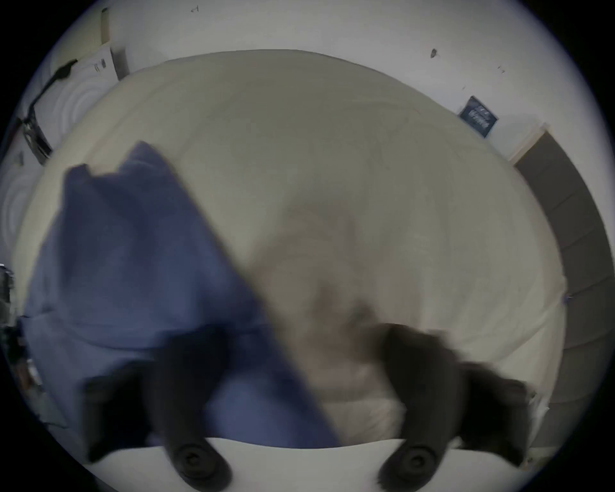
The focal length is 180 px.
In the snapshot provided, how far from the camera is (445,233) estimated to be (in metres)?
0.135

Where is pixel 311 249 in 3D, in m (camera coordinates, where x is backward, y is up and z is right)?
(-0.112, -0.002, 0.002)

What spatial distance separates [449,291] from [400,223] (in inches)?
2.81

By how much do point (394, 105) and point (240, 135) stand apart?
25.8 centimetres

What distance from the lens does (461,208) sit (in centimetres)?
15.3

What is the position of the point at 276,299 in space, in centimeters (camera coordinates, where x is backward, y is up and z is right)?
(-10.0, -3.0, -1.8)

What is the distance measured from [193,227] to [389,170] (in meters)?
0.168

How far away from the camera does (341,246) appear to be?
116 mm

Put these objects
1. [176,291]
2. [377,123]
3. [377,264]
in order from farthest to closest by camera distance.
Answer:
1. [377,123]
2. [377,264]
3. [176,291]

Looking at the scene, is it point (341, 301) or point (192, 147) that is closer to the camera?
point (341, 301)

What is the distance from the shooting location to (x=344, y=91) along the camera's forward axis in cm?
20.7

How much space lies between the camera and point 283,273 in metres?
0.105

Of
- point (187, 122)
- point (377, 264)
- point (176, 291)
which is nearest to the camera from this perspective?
point (176, 291)

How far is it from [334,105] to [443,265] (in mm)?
213

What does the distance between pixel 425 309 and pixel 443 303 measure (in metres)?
0.021

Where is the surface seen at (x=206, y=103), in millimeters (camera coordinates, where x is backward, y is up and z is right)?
(-153, 173, -124)

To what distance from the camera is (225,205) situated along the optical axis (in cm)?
11.3

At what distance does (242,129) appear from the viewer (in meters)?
0.141

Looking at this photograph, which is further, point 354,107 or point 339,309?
point 354,107

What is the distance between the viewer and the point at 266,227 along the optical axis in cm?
11.2

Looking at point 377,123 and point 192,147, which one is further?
point 377,123

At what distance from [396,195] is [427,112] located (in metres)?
0.309

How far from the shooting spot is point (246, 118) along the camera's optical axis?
14.8 centimetres
